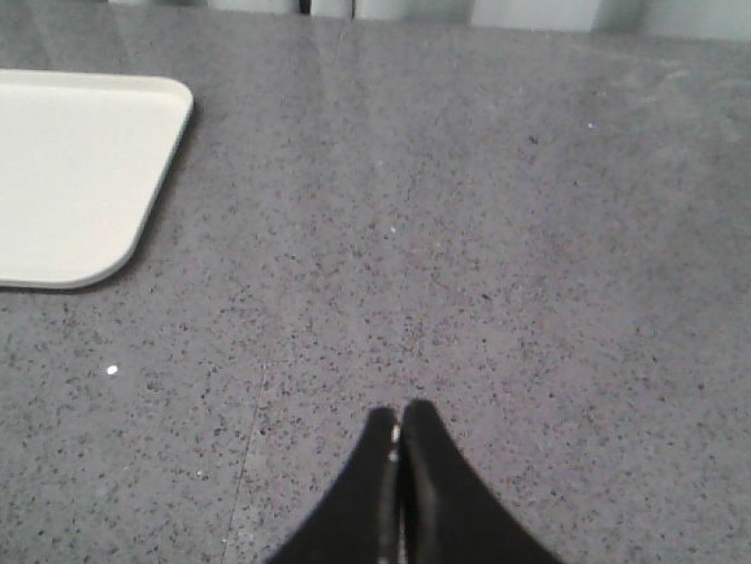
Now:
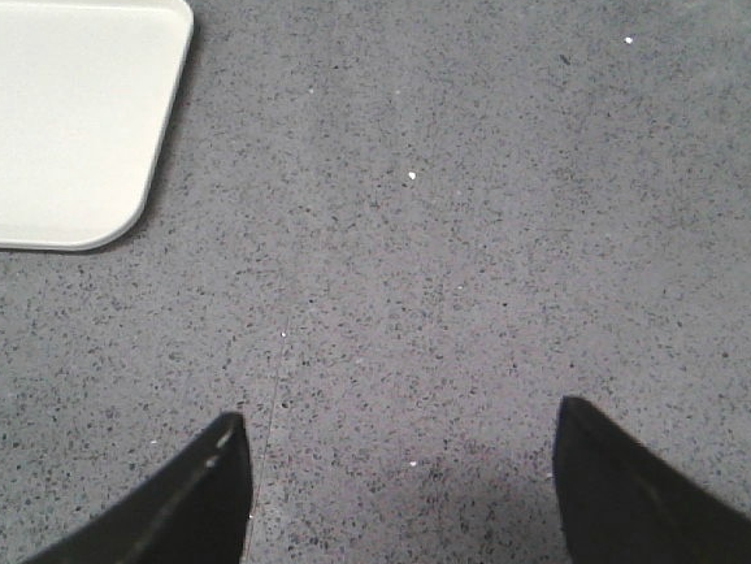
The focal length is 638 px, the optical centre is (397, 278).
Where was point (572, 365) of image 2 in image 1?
[551, 396]
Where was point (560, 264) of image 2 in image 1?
[536, 305]
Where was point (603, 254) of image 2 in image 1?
[577, 297]
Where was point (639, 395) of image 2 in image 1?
[619, 423]
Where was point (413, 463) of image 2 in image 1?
hidden
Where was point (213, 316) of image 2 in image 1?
[194, 349]
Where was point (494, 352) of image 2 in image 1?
[474, 383]
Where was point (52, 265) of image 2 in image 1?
[37, 304]
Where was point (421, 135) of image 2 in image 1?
[402, 197]
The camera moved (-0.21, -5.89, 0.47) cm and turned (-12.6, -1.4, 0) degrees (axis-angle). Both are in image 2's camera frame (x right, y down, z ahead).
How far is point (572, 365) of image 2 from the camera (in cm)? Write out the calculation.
Same point in image 1: (551, 396)
Lens distortion: small
Without the rotation = (551, 396) rotated by (12.6, 1.4, 0) degrees = (565, 255)
Shift in y = 255 - 365 = -110 px
Pixels from centre = 255 - 278 = -23 px
Depth = (focal length × move down - pixels from centre × move ahead) / shift = (638 × (-5.89) - (-23) × 0.47) / (-110) = (-3757.82 - (-10.81)) / (-110) = -3747.01 / (-110) = 34.1 cm
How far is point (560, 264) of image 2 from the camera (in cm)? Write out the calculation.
Same point in image 1: (536, 305)
Lens distortion: small
Without the rotation = (536, 305) rotated by (12.6, 1.4, 0) degrees = (555, 163)
Shift in y = 163 - 264 = -101 px
Pixels from centre = 163 - 278 = -115 px
Depth = (focal length × move down - pixels from centre × move ahead) / shift = (638 × (-5.89) - (-115) × 0.47) / (-101) = (-3757.82 - (-54.05)) / (-101) = -3703.77 / (-101) = 36.7 cm
